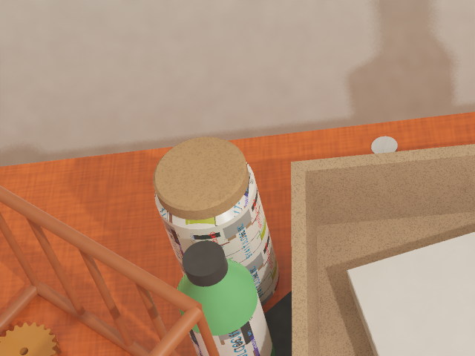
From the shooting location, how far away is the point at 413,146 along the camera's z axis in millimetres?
977

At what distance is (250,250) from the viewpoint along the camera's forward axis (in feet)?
2.752

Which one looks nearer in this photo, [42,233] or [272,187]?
[42,233]

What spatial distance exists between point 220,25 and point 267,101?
0.135 m

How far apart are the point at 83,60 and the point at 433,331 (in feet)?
2.060

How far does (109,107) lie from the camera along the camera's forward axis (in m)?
1.360

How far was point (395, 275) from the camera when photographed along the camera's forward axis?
0.857 m

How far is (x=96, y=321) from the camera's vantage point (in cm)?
90.5

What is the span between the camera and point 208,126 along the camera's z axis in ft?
4.545

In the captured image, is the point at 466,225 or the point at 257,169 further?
the point at 257,169

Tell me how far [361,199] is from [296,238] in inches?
3.58

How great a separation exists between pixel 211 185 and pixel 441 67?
581mm

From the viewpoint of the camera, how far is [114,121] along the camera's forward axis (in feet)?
4.525

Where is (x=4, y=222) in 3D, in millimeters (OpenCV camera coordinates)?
(-182, 35, 876)

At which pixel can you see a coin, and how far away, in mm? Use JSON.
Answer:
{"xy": [384, 144], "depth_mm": 981}

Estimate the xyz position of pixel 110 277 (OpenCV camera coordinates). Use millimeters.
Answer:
(-108, 84, 946)

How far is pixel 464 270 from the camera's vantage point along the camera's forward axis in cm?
84.9

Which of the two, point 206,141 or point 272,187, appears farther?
point 272,187
